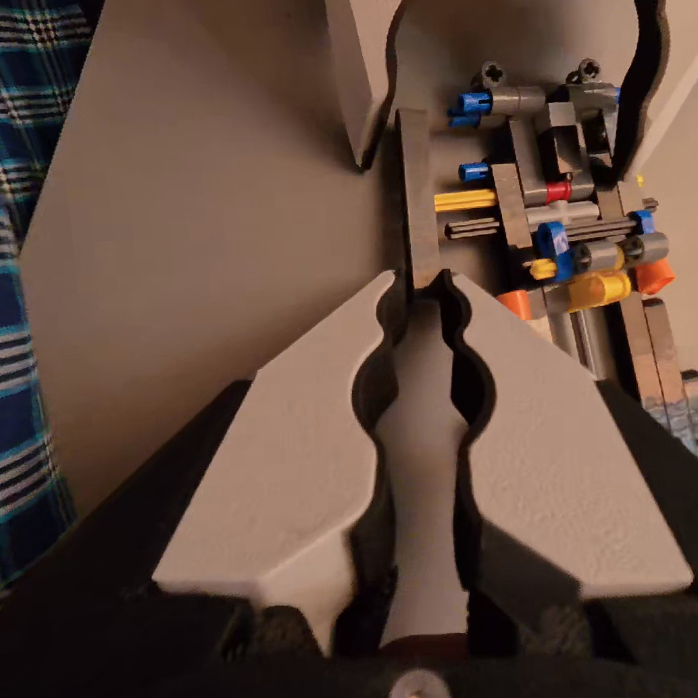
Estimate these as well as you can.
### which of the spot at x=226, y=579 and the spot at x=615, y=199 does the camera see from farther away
The spot at x=615, y=199 is more distant.

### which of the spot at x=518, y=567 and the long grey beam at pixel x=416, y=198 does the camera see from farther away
The long grey beam at pixel x=416, y=198 is more distant.

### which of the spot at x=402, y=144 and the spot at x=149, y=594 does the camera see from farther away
The spot at x=402, y=144 is more distant.

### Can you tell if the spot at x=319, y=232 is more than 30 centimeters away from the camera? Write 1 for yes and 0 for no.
0

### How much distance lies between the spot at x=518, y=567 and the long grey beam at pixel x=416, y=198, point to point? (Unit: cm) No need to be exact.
Approximately 10 centimeters.

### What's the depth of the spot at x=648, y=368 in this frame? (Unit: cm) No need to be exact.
14 centimeters or so.

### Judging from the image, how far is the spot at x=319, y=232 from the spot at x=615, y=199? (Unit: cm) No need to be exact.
I get 9 centimeters.

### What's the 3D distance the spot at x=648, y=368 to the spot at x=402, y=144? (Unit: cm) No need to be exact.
9 centimeters

